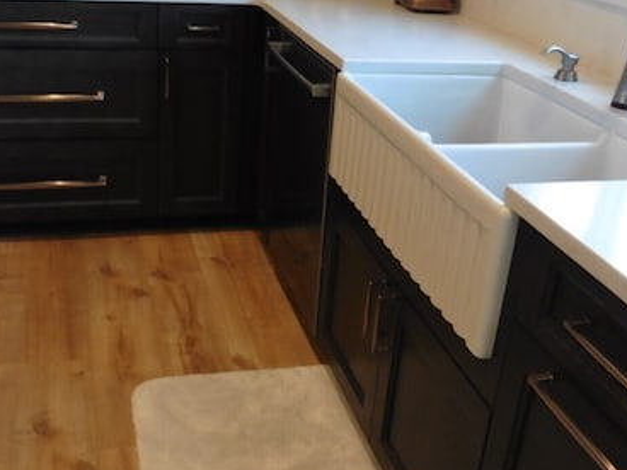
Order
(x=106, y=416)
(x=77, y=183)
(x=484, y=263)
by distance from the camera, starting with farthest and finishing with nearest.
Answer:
(x=77, y=183)
(x=106, y=416)
(x=484, y=263)

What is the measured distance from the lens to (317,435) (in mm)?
1985

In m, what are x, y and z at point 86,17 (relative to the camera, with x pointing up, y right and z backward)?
(0.70, -0.73, -2.58)

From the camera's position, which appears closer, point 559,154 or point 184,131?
point 559,154

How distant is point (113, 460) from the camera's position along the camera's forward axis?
1853 millimetres

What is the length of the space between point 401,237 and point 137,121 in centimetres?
152

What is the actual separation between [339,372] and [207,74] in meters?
1.22

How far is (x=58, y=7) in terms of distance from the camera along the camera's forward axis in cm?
254

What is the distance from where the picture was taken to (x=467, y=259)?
4.17 ft

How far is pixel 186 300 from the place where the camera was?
101 inches

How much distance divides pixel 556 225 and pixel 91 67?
1994 millimetres

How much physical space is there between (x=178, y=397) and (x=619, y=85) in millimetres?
1285

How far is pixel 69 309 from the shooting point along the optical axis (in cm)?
245

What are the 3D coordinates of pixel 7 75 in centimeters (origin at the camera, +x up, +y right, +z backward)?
(52, -100, -260)

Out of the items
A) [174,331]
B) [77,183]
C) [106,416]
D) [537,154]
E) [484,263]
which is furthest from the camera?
[77,183]

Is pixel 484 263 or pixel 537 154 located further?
pixel 537 154

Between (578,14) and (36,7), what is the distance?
1.62 meters

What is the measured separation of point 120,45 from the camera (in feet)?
8.70

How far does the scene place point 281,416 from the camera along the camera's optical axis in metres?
2.04

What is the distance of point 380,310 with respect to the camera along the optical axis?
170 centimetres

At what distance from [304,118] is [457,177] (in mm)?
998

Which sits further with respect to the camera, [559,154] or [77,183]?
[77,183]

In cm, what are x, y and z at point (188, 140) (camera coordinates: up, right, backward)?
(34, -45, -286)
